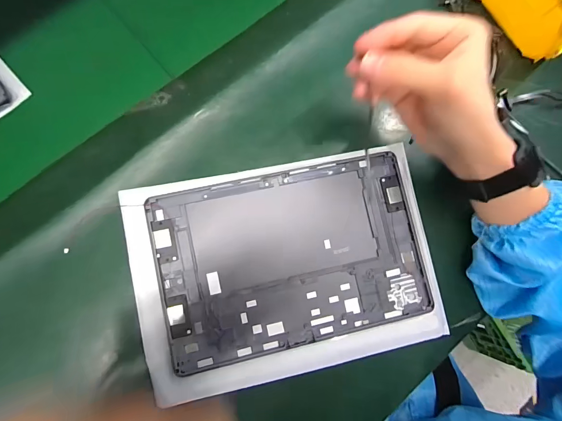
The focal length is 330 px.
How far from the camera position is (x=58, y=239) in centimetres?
29.6

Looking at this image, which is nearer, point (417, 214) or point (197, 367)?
point (197, 367)

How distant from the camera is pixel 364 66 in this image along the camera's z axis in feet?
0.763

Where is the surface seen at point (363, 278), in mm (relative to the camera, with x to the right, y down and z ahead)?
(82, 68, 327)

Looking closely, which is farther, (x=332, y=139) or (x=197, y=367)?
(x=332, y=139)

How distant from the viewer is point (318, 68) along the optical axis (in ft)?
1.132

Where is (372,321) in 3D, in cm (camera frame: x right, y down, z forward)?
(9.0, 10.9, 32.3)

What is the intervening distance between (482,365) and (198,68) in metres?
1.234

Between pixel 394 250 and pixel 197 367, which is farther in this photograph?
pixel 394 250

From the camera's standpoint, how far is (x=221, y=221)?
1.046ft

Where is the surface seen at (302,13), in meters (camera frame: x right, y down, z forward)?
(0.024, -0.212, 0.352)

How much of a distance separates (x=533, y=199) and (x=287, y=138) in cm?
22.6

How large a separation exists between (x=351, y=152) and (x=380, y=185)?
4.5cm

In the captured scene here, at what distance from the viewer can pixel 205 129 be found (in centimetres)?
32.9

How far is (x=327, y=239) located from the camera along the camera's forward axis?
330 millimetres

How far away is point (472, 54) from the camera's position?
0.236 metres

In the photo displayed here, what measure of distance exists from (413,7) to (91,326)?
471mm

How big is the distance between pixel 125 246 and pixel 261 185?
13.9 cm

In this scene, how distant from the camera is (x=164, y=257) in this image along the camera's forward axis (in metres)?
0.308

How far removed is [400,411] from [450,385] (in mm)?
72

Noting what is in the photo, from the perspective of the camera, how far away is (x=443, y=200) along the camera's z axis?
0.341 metres
